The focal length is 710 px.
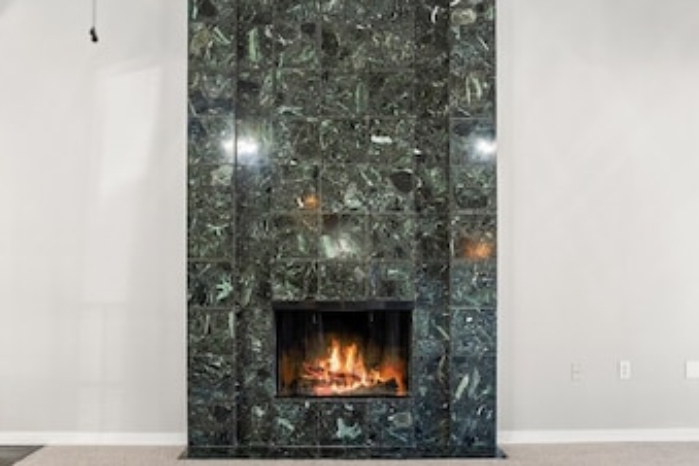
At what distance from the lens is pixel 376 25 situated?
464 cm

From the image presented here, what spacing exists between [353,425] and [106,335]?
1705 mm

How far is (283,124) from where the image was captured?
181 inches

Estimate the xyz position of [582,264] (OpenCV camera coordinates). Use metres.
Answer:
(1.55, 0.21, 4.65)

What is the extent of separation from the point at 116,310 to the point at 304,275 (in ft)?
4.07

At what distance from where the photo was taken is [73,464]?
13.5 ft

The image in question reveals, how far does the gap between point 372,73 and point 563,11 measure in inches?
54.2

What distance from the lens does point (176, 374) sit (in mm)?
4603

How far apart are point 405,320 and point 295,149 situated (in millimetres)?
1315

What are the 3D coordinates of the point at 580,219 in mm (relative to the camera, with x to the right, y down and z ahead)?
(1537, -87, 4663)

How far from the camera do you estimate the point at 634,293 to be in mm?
4642

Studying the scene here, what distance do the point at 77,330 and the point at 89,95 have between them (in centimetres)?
153

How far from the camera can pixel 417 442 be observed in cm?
445

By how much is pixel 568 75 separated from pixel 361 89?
1.39m

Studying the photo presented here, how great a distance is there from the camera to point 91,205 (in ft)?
15.3

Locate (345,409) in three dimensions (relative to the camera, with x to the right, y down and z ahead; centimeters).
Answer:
(-2, 113, 447)

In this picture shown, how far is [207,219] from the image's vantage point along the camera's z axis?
4496 millimetres

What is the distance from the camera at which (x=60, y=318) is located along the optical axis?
15.2 feet
